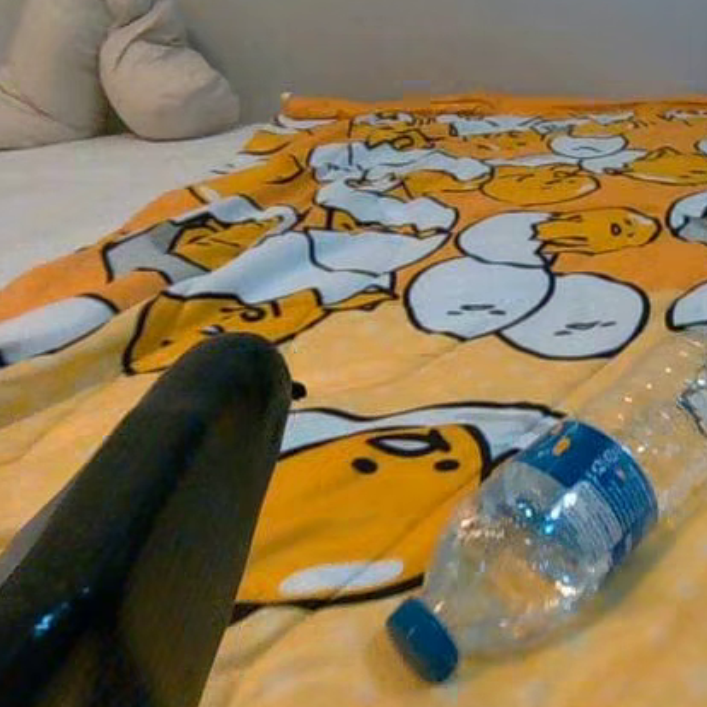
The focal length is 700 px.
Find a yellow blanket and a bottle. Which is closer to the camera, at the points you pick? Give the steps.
Yellow blanket: pixel (451, 262), depth ≈ 60.4 cm
Bottle: pixel (557, 514), depth ≈ 26.8 cm
Compare the depths: 26.8 < 60.4
Closer to the camera: bottle
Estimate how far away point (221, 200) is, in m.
0.734
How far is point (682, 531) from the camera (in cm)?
30.1
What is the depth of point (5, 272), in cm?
65.1
